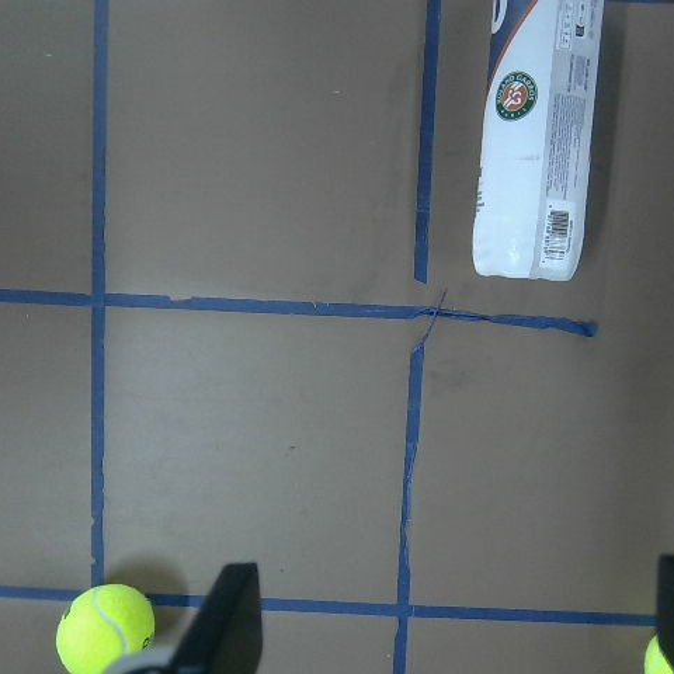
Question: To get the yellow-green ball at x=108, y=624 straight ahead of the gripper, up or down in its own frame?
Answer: down

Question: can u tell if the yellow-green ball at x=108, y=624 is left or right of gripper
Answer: left

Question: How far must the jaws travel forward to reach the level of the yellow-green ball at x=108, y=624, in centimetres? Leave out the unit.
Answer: 28.6

